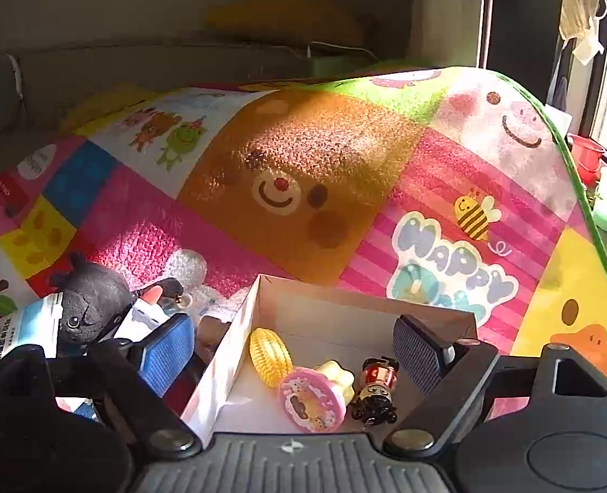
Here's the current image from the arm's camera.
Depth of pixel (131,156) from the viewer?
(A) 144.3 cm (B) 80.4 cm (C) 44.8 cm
C
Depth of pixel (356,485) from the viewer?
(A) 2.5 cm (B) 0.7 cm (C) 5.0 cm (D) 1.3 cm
C
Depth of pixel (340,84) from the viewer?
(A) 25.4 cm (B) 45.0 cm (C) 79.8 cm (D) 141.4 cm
B
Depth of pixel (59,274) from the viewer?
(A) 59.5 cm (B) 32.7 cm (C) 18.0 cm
B
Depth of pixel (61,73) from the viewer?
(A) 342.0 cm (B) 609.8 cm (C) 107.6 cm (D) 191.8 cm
C
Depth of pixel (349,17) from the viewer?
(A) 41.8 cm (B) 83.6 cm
B
